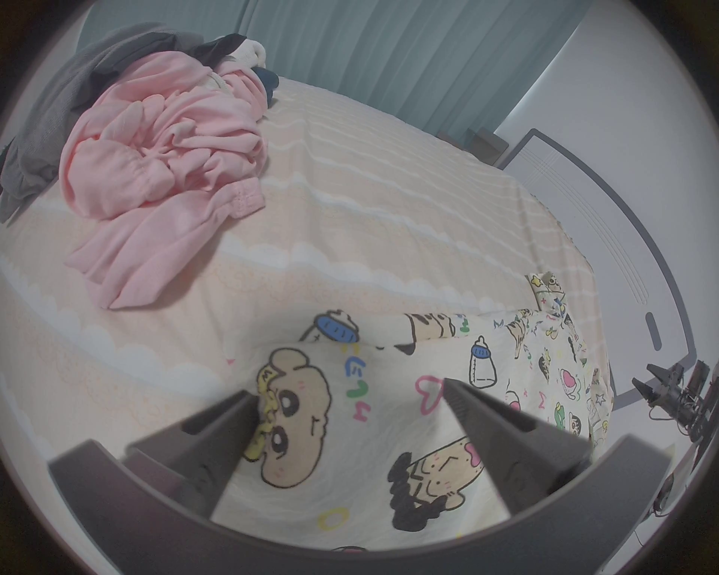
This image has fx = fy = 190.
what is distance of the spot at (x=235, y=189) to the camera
That's 102 millimeters.
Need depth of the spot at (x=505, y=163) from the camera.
Its depth is about 933 millimeters.
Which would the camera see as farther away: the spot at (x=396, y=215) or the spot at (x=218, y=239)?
The spot at (x=396, y=215).
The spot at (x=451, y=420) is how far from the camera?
Around 93 millimeters.
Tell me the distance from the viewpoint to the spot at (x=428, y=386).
About 99 millimeters.
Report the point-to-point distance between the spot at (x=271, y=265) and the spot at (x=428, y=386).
Looks like 112 millimeters.
